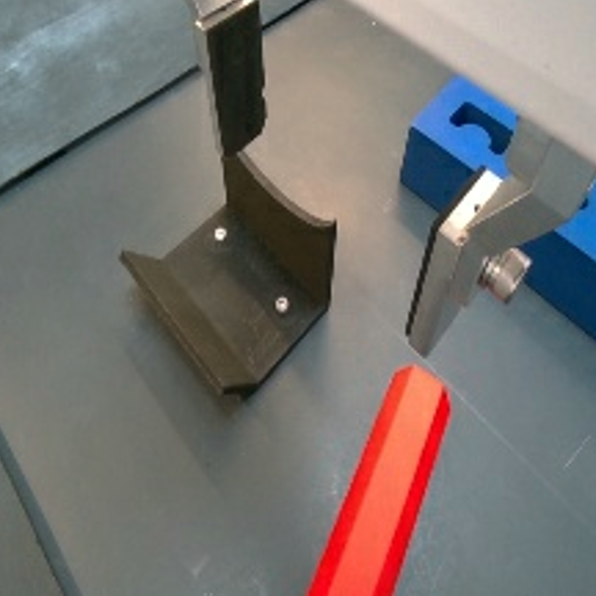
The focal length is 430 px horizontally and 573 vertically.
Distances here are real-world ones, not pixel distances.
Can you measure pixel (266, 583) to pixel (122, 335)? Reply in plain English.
The distance separating pixel (266, 583) and pixel (122, 335) is roughly 17.4 centimetres.
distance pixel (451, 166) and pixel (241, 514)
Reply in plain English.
Taking depth into account, pixel (451, 166) and pixel (241, 514) are 26.1 centimetres apart.
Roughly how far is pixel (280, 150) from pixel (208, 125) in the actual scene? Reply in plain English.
The real-world distance between pixel (280, 150) and pixel (208, 125) is approximately 7.9 centimetres.
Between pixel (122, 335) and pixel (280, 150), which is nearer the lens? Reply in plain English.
When pixel (280, 150) and pixel (122, 335) are compared by distance to the camera, the closer is pixel (122, 335).
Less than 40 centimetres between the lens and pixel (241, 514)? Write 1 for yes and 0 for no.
1
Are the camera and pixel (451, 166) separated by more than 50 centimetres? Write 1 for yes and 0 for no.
0
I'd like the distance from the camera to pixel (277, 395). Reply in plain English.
Measured from the camera, pixel (277, 395) is 30.9 centimetres away.
